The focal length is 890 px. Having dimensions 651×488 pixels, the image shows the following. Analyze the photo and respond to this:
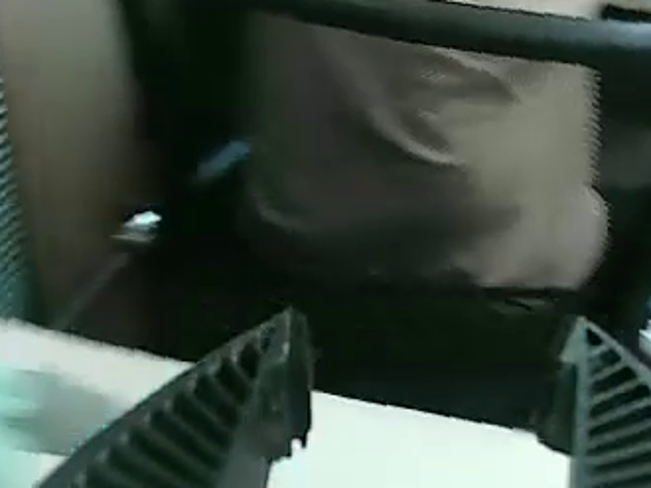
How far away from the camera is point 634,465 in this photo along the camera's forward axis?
97mm

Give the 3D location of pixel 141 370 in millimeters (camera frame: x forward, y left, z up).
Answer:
(482, 98, -67)

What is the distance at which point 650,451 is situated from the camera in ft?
0.323

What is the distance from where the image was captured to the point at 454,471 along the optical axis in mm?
439

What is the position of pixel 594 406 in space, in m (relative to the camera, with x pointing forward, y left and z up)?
(0.108, -0.033, -0.020)

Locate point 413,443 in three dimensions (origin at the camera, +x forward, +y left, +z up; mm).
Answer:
(452, -44, -101)

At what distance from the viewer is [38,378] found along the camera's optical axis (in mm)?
472

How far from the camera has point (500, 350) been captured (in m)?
0.753

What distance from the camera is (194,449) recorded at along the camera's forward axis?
0.347ft

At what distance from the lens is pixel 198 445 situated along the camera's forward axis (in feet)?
0.346

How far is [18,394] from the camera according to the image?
46.0cm

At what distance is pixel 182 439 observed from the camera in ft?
0.352
